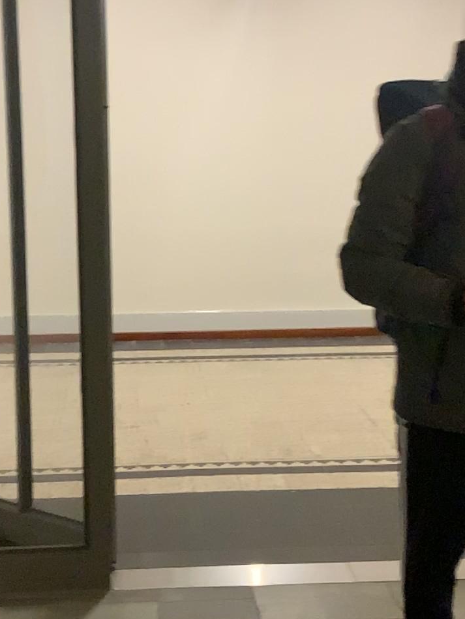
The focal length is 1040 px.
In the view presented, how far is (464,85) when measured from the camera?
2158 mm

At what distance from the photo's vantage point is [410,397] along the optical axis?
2329mm

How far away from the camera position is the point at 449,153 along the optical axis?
2167 mm

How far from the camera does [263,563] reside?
362cm

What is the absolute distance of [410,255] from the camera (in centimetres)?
223

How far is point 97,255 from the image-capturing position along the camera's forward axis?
3.31 metres

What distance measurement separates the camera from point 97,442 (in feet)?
11.1

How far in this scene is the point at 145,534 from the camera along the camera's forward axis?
12.7 ft
